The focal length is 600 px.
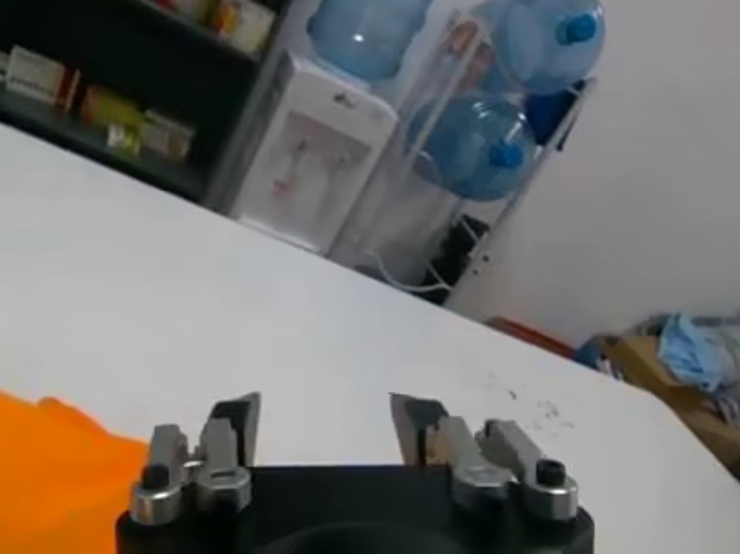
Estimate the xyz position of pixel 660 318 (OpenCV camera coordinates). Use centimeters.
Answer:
(111.3, 16.1, 245.4)

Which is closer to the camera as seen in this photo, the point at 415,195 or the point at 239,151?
the point at 239,151

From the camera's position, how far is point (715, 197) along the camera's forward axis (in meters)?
2.235

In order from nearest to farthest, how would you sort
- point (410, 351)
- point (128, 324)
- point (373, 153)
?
1. point (128, 324)
2. point (410, 351)
3. point (373, 153)

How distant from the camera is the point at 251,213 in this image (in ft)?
5.077

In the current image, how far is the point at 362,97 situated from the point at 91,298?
116.0 cm

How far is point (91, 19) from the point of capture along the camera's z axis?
5.084 ft

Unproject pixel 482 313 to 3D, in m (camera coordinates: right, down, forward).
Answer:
(0.410, 0.134, 2.293)

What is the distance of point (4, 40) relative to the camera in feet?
5.019

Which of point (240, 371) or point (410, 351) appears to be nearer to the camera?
point (240, 371)

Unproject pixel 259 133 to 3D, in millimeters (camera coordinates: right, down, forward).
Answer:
(-288, -370, 1522)

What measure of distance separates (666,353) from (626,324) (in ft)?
0.699

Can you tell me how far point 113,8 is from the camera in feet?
5.082

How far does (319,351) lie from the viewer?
0.512 meters

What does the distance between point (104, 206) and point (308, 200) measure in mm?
1061

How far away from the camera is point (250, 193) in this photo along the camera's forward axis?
1.517 meters

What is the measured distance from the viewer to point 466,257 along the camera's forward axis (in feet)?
6.363

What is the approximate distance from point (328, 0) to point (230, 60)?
14.50 inches

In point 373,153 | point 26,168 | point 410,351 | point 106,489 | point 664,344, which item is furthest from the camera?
point 664,344

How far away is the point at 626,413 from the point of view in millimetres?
769

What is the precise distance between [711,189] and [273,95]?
1.594 meters

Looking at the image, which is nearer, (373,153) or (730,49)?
(373,153)

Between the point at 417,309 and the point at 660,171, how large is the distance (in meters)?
1.756
